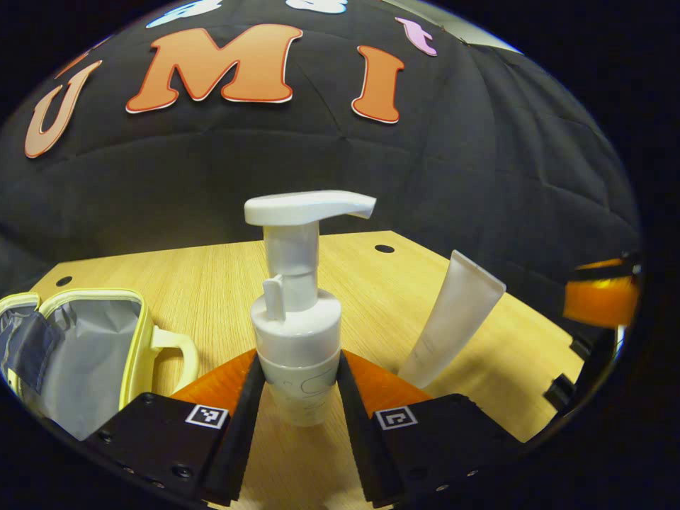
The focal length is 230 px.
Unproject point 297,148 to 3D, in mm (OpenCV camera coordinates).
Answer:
(-92, -295, 488)

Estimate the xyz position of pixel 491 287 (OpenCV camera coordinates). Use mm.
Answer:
(108, 24, 132)

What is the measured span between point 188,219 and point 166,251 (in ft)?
0.437

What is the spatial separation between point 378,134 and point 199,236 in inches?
23.39

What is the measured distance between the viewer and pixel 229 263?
459mm

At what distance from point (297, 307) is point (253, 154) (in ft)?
1.600

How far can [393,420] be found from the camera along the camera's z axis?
0.060 metres

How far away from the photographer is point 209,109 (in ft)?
1.099

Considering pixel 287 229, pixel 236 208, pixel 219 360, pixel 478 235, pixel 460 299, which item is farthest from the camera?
pixel 478 235

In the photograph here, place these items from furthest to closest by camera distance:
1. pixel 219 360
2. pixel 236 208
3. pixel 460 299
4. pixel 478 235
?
pixel 478 235 → pixel 236 208 → pixel 219 360 → pixel 460 299

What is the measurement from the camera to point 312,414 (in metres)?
0.128

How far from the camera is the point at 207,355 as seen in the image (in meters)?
0.219

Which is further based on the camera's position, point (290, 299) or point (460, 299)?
point (460, 299)

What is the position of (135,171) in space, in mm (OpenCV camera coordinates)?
(-445, -226, 319)

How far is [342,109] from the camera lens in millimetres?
476

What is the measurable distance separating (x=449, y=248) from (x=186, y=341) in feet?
2.961

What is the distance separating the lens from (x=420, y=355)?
18.9 centimetres

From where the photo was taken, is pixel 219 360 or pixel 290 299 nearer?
pixel 290 299

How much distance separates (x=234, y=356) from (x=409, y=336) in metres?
0.240

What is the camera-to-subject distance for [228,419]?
5.5 cm

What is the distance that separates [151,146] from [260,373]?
0.543 metres

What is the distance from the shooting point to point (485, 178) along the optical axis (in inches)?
26.03

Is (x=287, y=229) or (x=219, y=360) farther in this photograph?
(x=219, y=360)
